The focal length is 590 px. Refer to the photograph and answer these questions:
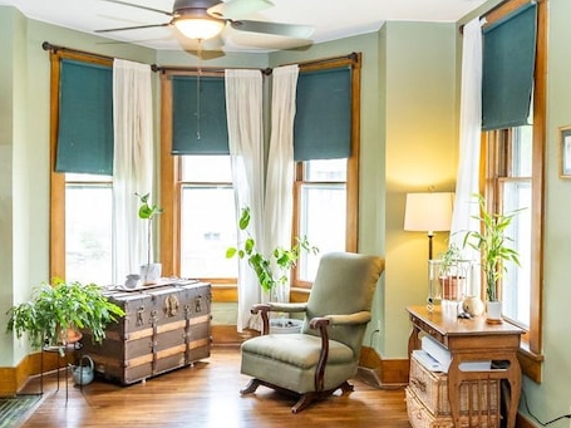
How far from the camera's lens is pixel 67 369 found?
4.81m

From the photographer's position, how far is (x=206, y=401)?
4.24 metres

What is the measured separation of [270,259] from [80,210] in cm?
173

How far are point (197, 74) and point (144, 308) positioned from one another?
7.39 ft

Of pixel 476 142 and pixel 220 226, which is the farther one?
pixel 220 226

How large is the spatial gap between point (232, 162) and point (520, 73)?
8.94 feet

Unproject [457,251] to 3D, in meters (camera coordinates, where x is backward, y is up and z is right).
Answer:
(-3.92, -0.25, 1.15)

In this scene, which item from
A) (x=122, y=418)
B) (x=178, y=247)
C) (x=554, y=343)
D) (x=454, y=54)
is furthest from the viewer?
(x=178, y=247)

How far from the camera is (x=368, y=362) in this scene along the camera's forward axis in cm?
497

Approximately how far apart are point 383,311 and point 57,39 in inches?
135

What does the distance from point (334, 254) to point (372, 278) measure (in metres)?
0.45

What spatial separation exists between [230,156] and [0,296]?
2.28 m

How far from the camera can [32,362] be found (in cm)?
466

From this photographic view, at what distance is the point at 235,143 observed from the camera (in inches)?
215

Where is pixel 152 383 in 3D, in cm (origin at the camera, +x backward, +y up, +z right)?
(-462, -134, -105)

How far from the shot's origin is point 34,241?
470 cm

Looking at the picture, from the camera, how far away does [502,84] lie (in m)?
3.76

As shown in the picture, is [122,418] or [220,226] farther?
[220,226]

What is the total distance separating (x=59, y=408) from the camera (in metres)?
4.07

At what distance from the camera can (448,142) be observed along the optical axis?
464 centimetres

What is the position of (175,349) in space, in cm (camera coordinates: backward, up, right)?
(-486, -113, -92)

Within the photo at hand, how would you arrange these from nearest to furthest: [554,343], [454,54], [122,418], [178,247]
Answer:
[554,343]
[122,418]
[454,54]
[178,247]

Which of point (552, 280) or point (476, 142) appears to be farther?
point (476, 142)
